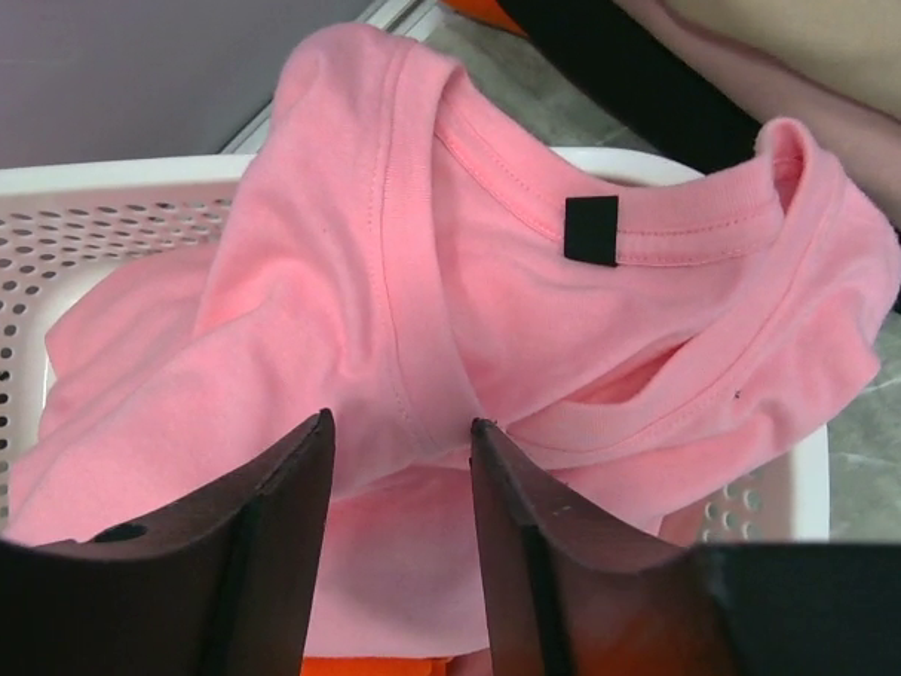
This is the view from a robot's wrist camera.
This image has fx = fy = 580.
**Question:** Quick check: is the end effector to the left of the white perforated plastic basket at x=37, y=234?
**Answer:** no

**Question:** Could the fingertips reach the pink cloth at x=388, y=283 by traveling at most 0.08 m in a straight line?
**Answer:** yes

**Question:** Does the white perforated plastic basket at x=37, y=234 lie farther from the camera than the pink cloth at x=388, y=283, or closer to it?
**Answer:** farther

